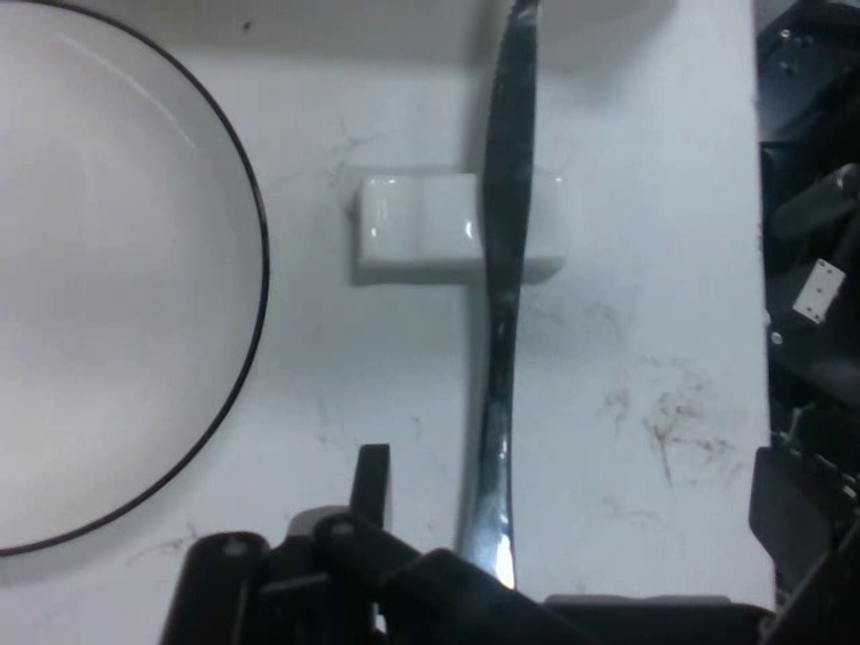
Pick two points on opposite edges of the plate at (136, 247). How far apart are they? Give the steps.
Actual size ~ 15.8 cm
Edge pixels: (134, 32), (134, 505)
Size in pixels = 505 - 32 = 473 px
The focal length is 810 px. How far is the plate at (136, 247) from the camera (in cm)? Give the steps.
Distance = focal length * actual size / size in pixels = 810 * 15.8 / 473 = 27.1 cm
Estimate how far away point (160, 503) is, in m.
0.28
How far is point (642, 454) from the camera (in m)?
0.30
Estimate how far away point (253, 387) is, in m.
0.29
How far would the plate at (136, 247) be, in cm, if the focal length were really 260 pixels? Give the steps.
Distance = focal length * actual size / size in pixels = 260 * 15.8 / 473 = 8.7 cm
